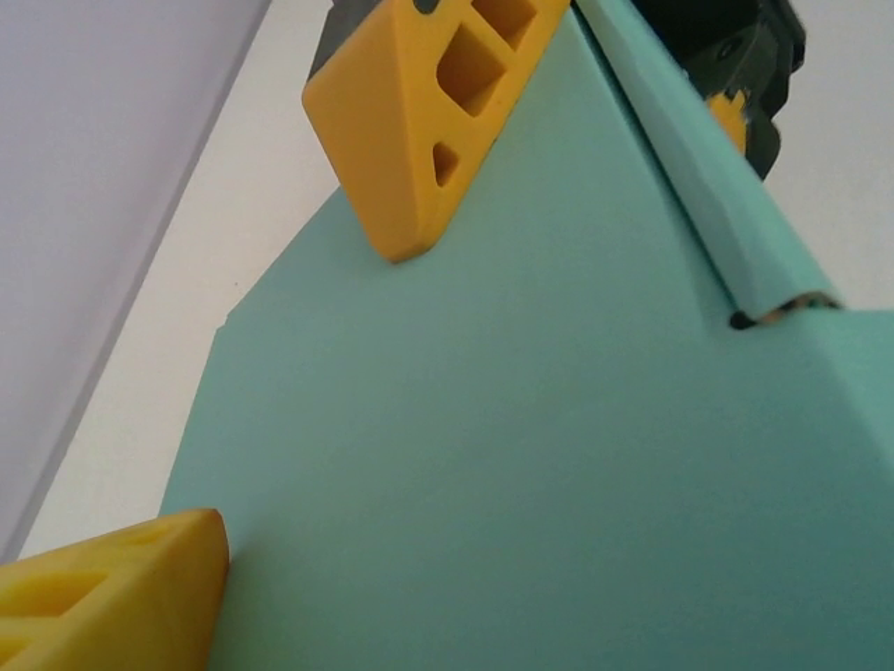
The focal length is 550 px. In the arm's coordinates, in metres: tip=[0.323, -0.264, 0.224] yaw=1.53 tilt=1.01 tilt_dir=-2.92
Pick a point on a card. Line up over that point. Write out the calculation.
Card: pixel (531, 420)
Where the gripper would land: (453, 538)
Gap right in the image ≈ 0.023 m
Gap up in the image ≈ 0.008 m
Image right, in the arm's axes = (cos(yaw), sin(yaw)) = (cos(1.53), sin(1.53)) = (0.041, 0.999)
Image up, in the arm's axes = (-sin(yaw), cos(yaw)) = (-0.999, 0.041)
Move = gap right × image right + gap up × image up = 0.023 × (0.041, 0.999) + 0.008 × (-0.999, 0.041) = (-0.007, 0.023) m
New position = tip + move = (0.323, -0.264) + (-0.007, 0.023) = (0.316, -0.241) m
Distance to move = √((-0.007)² + 0.023²) = 0.024 m
Lined up to begin with (within 0.02 m)? 0.024 ≥ 0.02, so no
